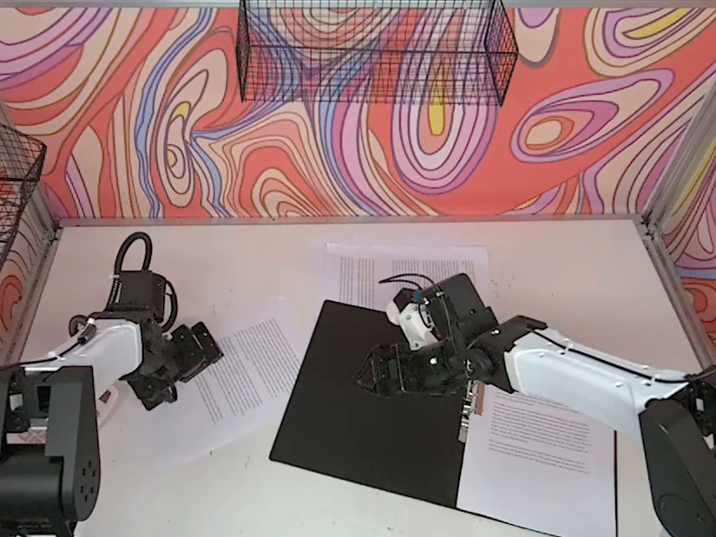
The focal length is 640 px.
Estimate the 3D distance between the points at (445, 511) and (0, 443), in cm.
59.3
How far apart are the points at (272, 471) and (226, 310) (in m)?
0.30
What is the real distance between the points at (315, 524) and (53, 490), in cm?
45.7
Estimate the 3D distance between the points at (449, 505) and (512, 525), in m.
0.09
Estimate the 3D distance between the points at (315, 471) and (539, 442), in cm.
33.6
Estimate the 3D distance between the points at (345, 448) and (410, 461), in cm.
9.6
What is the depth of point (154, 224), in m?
1.27
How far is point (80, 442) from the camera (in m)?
0.51
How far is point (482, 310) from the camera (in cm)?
75.7
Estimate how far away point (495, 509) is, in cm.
87.4
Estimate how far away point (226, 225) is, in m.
1.28
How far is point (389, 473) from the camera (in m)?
0.91
